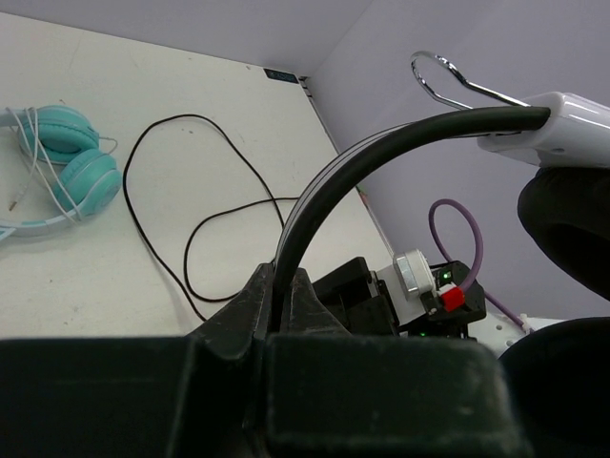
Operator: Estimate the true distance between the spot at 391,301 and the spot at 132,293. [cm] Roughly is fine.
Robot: The spot at 391,301 and the spot at 132,293 are 34 centimetres apart.
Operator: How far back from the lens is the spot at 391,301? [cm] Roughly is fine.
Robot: The camera sees the spot at 391,301 at a depth of 38 centimetres.
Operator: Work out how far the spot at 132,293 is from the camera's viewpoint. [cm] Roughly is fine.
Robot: The camera sees the spot at 132,293 at a depth of 50 centimetres.
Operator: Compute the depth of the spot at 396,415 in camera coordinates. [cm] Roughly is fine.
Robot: Along the camera's viewing axis, the spot at 396,415 is 3 centimetres out.
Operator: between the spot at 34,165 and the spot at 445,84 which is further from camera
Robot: Of the spot at 34,165 and the spot at 445,84, the one with the larger depth is the spot at 445,84.
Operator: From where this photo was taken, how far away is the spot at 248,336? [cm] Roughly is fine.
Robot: The spot at 248,336 is at a depth of 8 centimetres.
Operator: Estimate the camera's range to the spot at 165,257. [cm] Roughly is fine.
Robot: The spot at 165,257 sits 55 centimetres from the camera.
